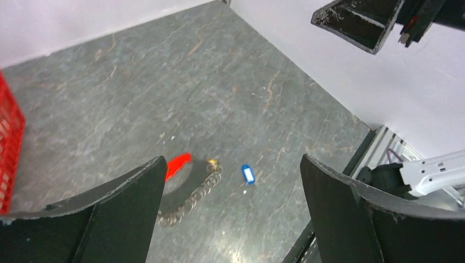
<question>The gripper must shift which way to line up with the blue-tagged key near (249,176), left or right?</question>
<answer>right</answer>
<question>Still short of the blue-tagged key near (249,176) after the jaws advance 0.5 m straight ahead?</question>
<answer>No.</answer>
